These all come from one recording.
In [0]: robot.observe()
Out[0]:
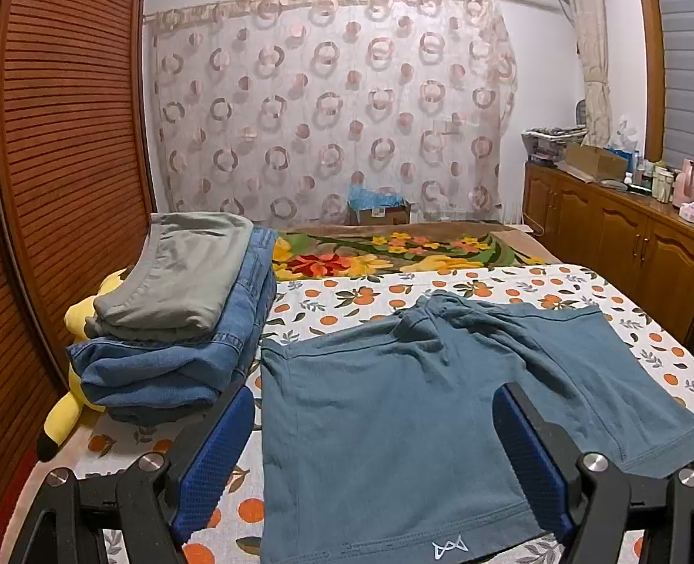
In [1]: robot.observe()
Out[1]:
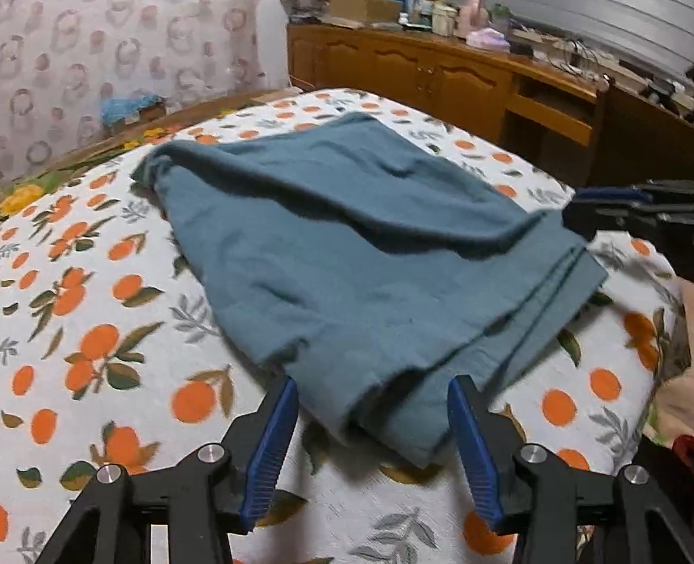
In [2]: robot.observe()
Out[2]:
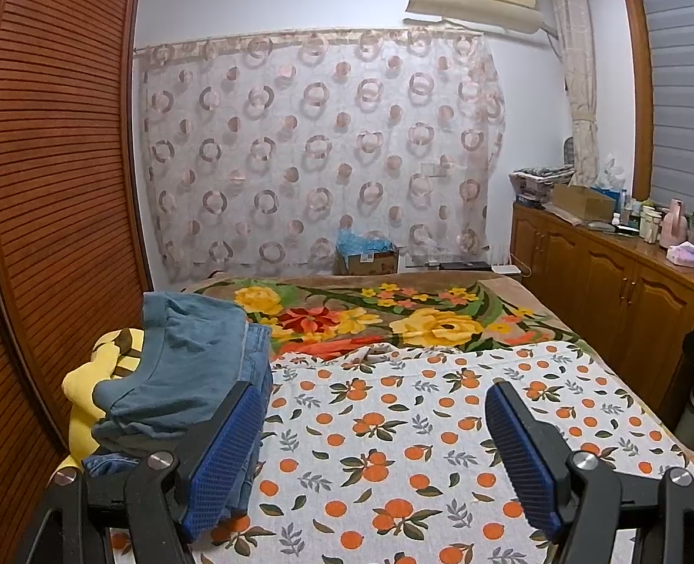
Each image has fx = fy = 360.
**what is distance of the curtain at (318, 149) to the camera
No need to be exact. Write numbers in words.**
two hundred three centimetres

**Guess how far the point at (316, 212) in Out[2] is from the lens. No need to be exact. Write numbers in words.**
two hundred sixteen centimetres

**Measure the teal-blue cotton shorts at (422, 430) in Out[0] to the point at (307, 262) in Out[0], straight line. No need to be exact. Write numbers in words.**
one hundred three centimetres

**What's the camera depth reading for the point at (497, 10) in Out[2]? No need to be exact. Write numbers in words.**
one hundred fifty-five centimetres

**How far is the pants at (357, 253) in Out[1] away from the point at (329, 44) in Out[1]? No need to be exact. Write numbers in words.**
one hundred ninety centimetres

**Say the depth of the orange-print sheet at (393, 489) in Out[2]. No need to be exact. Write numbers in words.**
thirty-one centimetres

